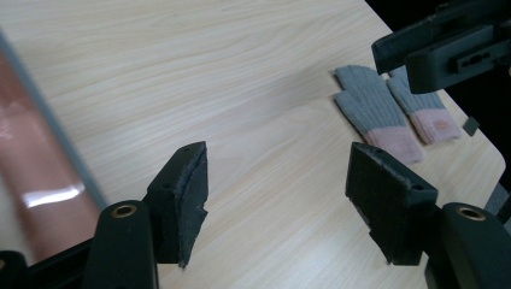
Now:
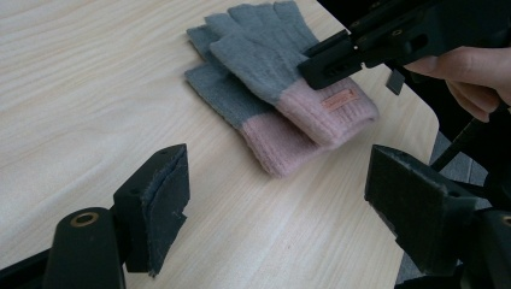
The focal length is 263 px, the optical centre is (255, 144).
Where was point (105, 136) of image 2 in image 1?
[295, 123]
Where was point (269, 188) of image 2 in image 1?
hidden
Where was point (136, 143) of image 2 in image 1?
[309, 130]
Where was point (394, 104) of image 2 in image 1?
[468, 142]
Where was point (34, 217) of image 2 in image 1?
[267, 156]
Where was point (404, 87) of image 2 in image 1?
[477, 131]
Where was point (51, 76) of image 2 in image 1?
[269, 85]
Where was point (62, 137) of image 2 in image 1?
[276, 119]
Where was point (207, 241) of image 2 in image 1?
[344, 194]
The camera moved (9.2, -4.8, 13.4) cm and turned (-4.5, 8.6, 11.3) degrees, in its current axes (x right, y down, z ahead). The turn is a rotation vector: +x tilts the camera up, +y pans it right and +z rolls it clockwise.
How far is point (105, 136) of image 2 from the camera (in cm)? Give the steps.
Match in image 1: (295, 123)
Lens distortion: small
Corrected for the turn = (295, 123) rotated by (4.5, -8.6, -11.3) degrees = (249, 99)
Parallax in x = 249 - 105 = 144 px
Pixels from centre = 249 - 255 = -6 px
Depth = (focal length · move right - pixels from centre · move ahead) / parallax = (263 · 9.2 - (-6) · 13.4) / 144 = (2419.6 - (-80.4)) / 144 = 2500 / 144 = 17.4 cm
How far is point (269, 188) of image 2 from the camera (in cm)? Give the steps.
Match in image 1: hidden, so can't triangulate
Depth by eye ≈ 20.6 cm
